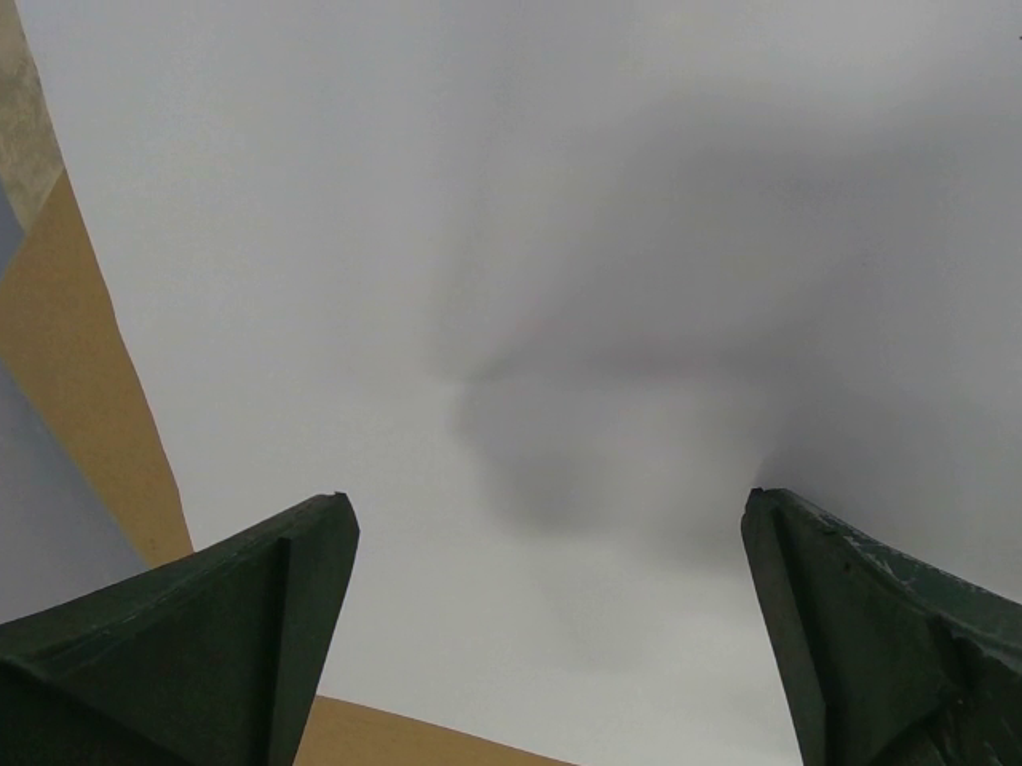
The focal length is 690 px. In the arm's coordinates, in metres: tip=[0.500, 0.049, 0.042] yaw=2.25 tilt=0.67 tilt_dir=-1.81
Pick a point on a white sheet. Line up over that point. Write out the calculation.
White sheet: pixel (567, 264)
Where the gripper would land: (600, 463)
Offset right in the picture ≈ -0.009 m
Offset up in the picture ≈ 0.048 m
Picture right, in the arm's axes = (cos(yaw), sin(yaw)) = (cos(2.25), sin(2.25)) = (-0.628, 0.778)
Picture up, in the arm's axes = (-sin(yaw), cos(yaw)) = (-0.778, -0.628)
Move = offset right × picture right + offset up × picture up = -0.009 × (-0.628, 0.778) + 0.048 × (-0.778, -0.628) = (-0.032, -0.037) m
Goal = tip + move = (0.500, 0.049) + (-0.032, -0.037) = (0.468, 0.012) m
Distance to move = √((-0.032)² + (-0.037)²) = 0.049 m
Lined up before moving (within 0.02 m)? 0.049 ≥ 0.02, so no
